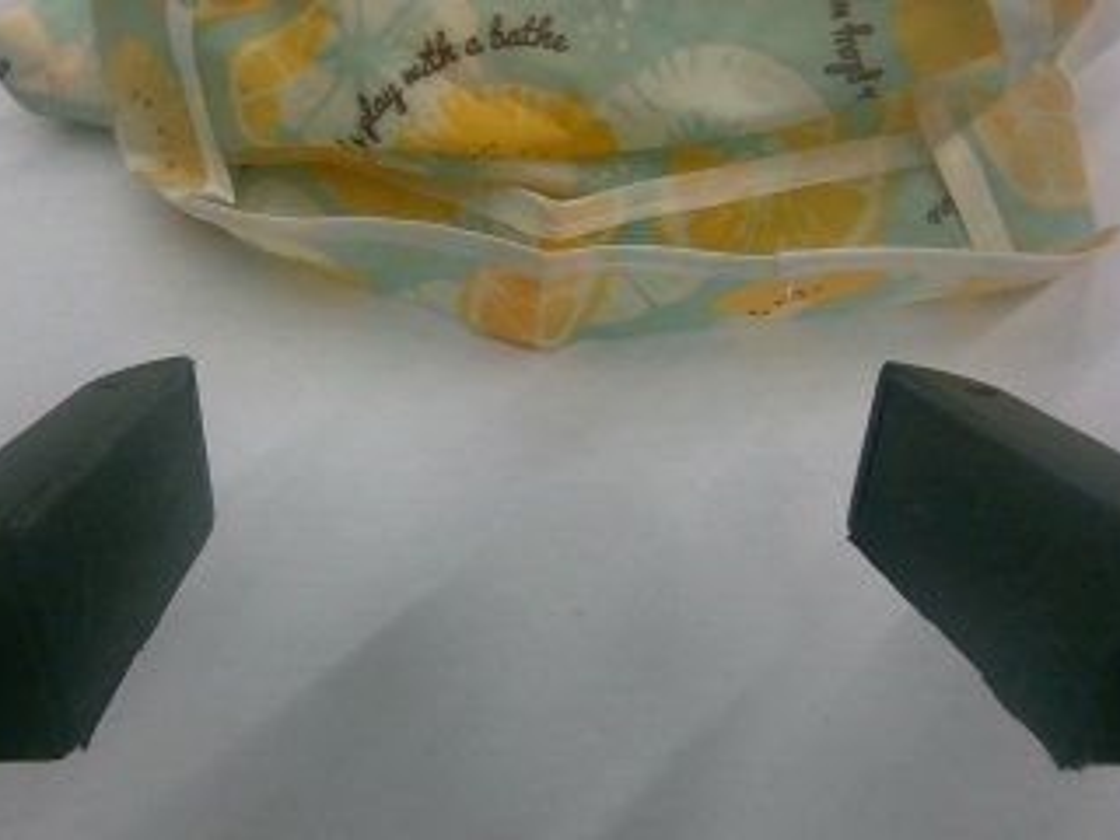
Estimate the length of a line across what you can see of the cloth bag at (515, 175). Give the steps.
Physical size ≈ 20.9 cm
Opposite edges: (138, 175), (1086, 175)
Size in pixels = 1086 − 138 = 948 px
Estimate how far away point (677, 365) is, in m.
0.147
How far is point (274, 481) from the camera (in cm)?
13.6
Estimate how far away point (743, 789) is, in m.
0.103
